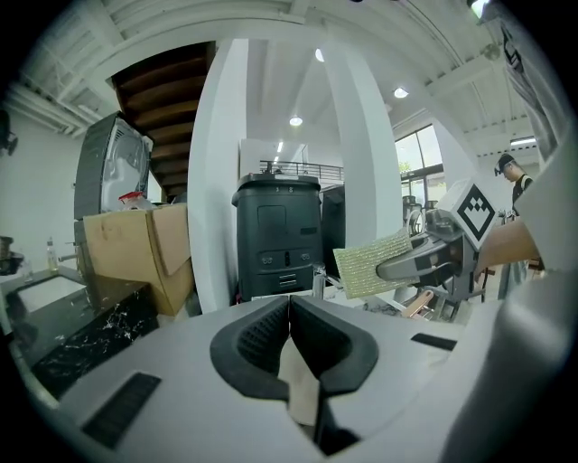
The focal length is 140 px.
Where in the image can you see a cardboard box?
[136,254]

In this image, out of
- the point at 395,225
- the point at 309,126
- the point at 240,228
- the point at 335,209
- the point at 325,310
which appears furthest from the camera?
the point at 309,126

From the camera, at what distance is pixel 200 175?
23.67 inches

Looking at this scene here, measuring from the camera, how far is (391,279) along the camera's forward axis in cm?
16.7

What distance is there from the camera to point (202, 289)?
0.638m

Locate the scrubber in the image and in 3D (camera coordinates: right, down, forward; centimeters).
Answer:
(372, 266), at (13.0, 5.8, 19.1)

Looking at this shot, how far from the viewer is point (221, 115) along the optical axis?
0.767 meters

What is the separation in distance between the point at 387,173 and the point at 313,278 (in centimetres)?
63.4

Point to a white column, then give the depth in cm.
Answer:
(219, 181), 86.1 cm

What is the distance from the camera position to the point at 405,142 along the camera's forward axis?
167.31 inches

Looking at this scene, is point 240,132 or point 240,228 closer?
point 240,228

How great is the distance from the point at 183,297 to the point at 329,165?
19.842ft

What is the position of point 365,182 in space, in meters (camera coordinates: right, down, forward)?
(0.390, -0.242, 0.630)

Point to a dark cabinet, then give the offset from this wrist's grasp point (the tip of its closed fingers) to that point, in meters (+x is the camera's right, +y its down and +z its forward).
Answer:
(278, 235), offset (-0.070, -0.017, 0.687)

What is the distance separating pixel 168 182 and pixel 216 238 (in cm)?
217.1

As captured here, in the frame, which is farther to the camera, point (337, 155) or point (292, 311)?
point (337, 155)

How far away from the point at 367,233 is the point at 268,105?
17.549 ft

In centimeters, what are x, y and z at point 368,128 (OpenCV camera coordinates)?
(40.0, -51.1, 54.7)

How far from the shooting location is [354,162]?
69.0 cm

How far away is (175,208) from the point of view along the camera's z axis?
1.674 ft

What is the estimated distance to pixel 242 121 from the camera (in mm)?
2075
